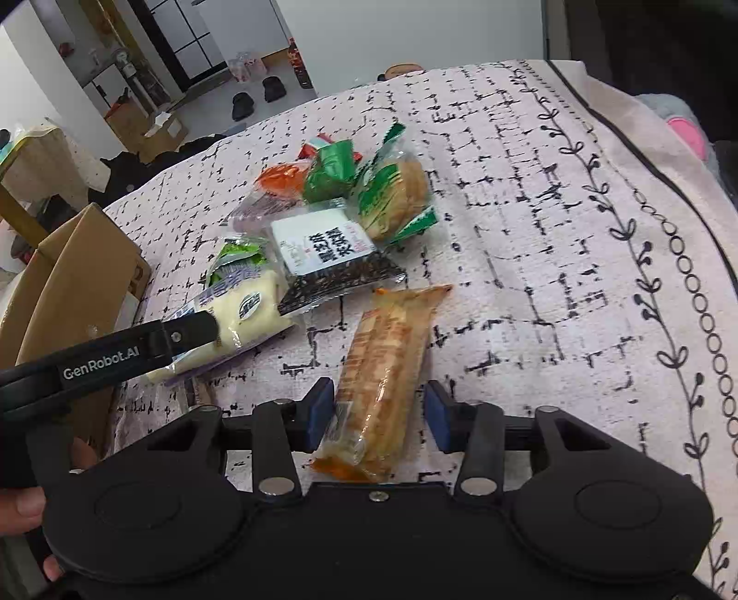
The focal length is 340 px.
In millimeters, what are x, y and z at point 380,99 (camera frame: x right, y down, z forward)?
(2, -191, 284)

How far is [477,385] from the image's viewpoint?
14.3 cm

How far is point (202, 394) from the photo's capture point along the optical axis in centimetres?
19.1

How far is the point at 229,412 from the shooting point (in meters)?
0.193

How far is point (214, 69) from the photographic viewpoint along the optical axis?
226.3 cm

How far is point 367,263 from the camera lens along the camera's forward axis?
18.5cm

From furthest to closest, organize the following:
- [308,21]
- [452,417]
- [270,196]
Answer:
[308,21] > [270,196] > [452,417]

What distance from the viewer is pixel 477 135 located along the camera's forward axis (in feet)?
0.769

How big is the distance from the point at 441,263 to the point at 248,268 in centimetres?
11.6

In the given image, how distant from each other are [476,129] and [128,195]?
1.595 feet

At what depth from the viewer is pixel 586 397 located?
0.437ft

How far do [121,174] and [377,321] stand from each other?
155.1cm

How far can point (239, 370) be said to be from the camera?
20.4 centimetres

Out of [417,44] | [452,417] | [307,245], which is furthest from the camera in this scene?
[417,44]

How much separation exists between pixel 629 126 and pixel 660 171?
0.140 ft

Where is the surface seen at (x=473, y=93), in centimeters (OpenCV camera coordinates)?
(8.6, -19.2, 26.5)

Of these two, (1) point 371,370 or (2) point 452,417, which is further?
(1) point 371,370

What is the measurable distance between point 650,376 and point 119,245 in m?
0.392

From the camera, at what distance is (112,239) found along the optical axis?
0.235 m

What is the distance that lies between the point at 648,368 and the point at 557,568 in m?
0.138

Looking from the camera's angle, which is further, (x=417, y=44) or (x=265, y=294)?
(x=417, y=44)

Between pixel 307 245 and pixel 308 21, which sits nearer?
pixel 307 245

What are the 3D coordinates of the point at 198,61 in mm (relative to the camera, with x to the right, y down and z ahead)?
(-1593, -2133, 2157)
